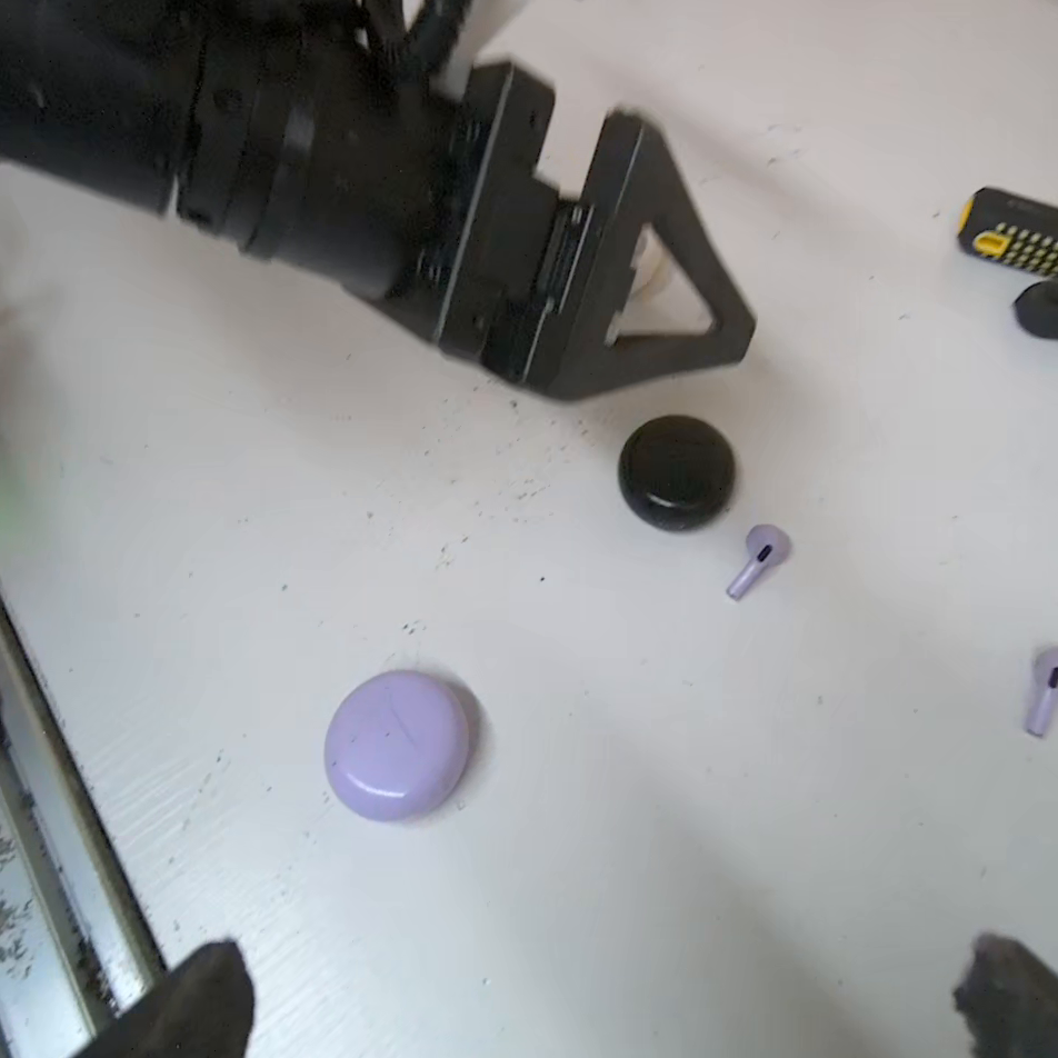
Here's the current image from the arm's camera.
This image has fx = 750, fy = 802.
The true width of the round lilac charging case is 1.9 inches.
